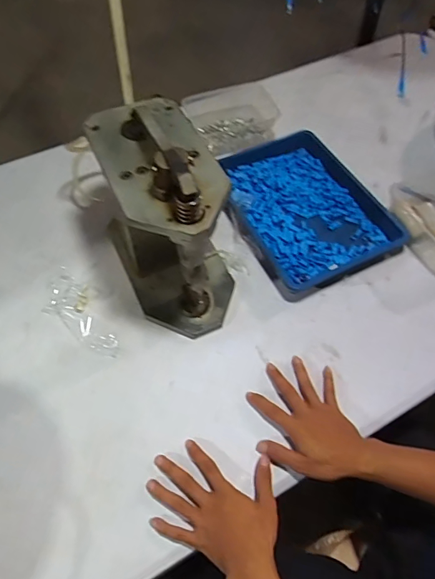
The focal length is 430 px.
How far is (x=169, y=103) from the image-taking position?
1.985 feet

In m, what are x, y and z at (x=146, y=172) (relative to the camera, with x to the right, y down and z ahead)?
(-0.088, -0.144, 0.531)

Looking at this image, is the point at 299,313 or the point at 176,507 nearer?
the point at 176,507

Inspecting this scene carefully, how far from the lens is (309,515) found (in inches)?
40.84

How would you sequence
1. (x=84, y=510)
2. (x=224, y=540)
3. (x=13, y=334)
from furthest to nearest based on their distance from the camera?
(x=13, y=334) > (x=84, y=510) > (x=224, y=540)

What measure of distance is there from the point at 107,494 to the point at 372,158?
74.0 cm

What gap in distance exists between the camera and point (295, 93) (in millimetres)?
947

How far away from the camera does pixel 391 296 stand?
2.295ft

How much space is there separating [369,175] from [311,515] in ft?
2.604

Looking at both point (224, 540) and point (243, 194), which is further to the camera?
point (243, 194)

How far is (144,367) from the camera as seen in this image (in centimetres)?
62.8

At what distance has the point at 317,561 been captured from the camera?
0.557m

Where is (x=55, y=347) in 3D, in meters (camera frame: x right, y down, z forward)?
(-0.240, 0.086, 0.642)

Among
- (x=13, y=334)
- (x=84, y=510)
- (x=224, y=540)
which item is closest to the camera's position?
(x=224, y=540)

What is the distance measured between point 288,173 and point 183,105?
27.8 centimetres

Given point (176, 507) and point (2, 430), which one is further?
point (2, 430)

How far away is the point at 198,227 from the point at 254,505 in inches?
12.90

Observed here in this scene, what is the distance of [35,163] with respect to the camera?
814 mm

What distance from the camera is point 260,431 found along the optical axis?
1.907 ft

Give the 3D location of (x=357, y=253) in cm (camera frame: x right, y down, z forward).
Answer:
(23.9, -6.2, 73.3)

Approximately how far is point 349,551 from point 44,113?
1.959 m

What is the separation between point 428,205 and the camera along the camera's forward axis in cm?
76.0

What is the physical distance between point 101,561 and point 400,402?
436 millimetres
